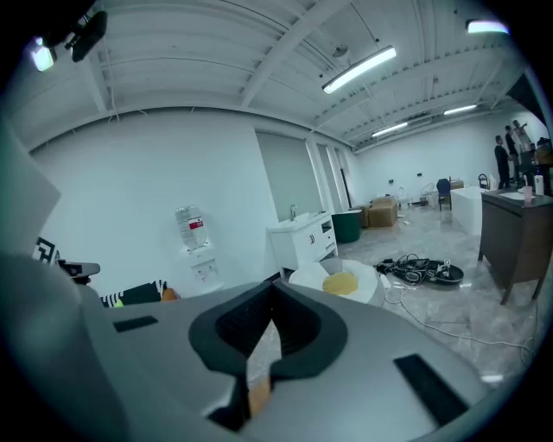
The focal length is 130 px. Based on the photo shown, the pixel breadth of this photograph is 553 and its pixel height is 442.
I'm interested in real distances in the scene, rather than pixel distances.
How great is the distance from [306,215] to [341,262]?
3.645 feet

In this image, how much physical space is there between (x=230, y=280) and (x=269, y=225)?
3.006 feet

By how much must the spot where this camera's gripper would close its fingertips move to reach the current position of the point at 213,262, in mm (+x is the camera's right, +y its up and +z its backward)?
(-586, -393, -1050)

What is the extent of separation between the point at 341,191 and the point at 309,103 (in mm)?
2536

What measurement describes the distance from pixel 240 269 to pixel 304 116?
129.56 inches

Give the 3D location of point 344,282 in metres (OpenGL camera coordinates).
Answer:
(0.639, -0.608, -1.043)

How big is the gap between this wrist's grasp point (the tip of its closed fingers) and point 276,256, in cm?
185.3

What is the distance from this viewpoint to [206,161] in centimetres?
145.4

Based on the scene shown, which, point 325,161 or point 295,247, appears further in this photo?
point 325,161

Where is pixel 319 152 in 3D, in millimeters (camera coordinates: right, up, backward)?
(1226, 1795, -3290)

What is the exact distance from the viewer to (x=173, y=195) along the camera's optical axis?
121.3 centimetres

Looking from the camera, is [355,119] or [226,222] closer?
[226,222]

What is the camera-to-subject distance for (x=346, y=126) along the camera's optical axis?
10.335ft

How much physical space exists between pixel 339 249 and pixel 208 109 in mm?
3289

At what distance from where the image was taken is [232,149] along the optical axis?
168.1 cm

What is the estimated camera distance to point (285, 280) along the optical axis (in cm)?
179.5

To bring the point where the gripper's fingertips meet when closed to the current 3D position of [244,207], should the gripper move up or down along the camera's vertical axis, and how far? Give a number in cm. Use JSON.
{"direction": "up", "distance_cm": 17.8}

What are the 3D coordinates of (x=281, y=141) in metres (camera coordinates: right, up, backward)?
(0.128, 1.568, -2.463)

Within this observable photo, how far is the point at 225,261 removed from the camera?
1483 mm

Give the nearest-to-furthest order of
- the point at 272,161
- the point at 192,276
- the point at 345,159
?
the point at 192,276 < the point at 272,161 < the point at 345,159

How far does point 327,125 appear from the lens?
302.2cm

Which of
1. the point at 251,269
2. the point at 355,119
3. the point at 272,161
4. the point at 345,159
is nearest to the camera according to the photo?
the point at 251,269

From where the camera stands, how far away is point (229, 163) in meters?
1.64

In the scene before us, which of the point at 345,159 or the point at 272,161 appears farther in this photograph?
the point at 345,159

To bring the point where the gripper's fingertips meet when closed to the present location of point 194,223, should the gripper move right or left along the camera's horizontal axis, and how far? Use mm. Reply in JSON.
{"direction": "left", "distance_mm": 756}

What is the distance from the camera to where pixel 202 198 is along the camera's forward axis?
1.41m

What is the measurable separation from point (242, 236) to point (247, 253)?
9.50 inches
